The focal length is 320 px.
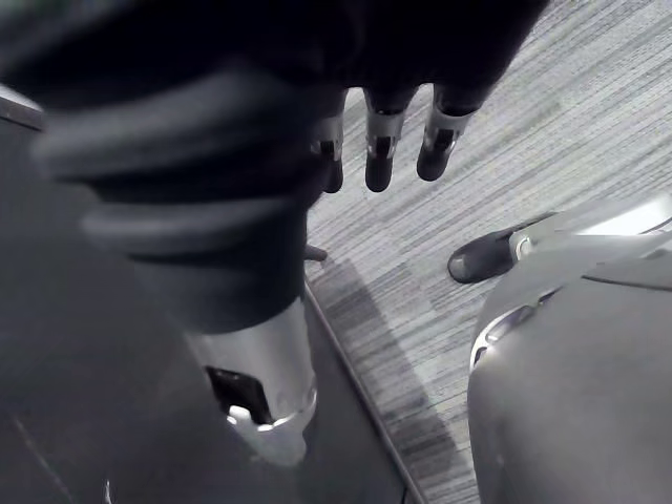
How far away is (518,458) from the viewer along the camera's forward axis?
98 millimetres

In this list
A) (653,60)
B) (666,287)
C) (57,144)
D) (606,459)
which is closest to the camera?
(57,144)

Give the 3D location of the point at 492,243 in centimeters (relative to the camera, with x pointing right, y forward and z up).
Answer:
(27.0, 51.9, 3.2)

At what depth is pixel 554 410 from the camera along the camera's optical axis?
99mm

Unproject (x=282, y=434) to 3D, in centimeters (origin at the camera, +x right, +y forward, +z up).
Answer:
(-1.1, 8.2, -4.4)

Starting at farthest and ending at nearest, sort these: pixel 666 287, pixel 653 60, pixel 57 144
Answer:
1. pixel 653 60
2. pixel 666 287
3. pixel 57 144

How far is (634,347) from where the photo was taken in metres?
0.095

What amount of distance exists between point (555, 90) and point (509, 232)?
0.247m

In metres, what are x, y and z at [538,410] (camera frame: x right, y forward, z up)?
(0.068, 0.103, -0.048)

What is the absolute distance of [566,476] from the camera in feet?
0.270

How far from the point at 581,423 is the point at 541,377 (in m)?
0.024

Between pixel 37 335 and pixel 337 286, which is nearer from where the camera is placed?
pixel 37 335

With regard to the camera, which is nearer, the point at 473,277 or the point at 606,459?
the point at 606,459

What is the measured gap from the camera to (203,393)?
171mm

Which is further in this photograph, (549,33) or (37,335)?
(549,33)

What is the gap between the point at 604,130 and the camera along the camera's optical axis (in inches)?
19.69

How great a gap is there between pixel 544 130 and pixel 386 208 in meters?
0.284

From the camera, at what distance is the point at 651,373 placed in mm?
85

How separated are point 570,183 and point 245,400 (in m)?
0.625

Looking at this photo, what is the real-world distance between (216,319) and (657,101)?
0.723m

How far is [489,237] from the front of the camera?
0.528 metres

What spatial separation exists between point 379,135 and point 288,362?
0.349ft

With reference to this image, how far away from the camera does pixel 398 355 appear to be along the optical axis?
0.599m
